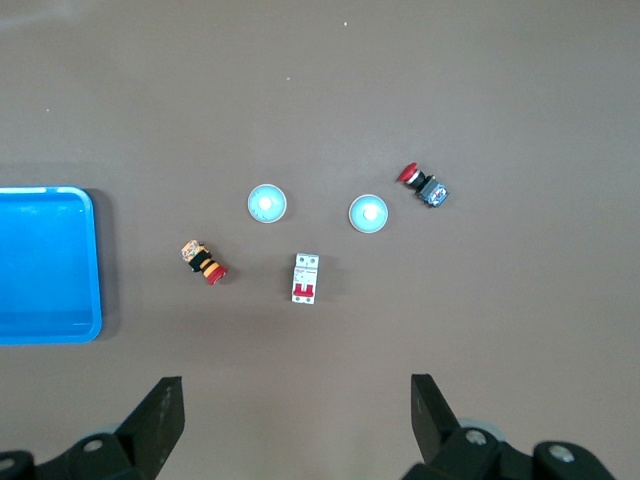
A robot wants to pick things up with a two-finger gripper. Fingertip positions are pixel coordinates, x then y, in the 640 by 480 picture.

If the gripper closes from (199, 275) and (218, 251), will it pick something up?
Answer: Yes

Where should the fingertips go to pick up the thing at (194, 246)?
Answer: [[187, 241], [224, 280]]

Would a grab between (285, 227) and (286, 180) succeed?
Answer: No

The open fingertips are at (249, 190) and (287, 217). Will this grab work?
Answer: Yes

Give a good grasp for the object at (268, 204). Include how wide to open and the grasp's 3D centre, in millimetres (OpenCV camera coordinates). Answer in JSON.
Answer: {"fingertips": [[268, 179], [268, 227]], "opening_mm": 78, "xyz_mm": [-89, -63, 642]}

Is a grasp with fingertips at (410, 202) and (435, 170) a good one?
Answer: Yes

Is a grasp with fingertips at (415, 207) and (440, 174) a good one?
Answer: Yes

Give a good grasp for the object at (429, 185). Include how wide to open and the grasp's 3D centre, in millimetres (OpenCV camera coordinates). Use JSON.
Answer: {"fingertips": [[410, 198], [432, 172]], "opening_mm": 56, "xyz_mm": [164, -93, 638]}

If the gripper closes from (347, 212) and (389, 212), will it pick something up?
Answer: Yes

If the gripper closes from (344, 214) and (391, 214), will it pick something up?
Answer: Yes

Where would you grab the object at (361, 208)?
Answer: [[363, 237], [373, 189]]

